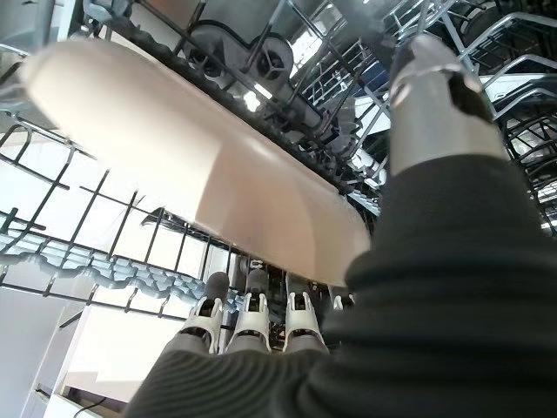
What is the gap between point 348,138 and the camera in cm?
24.0

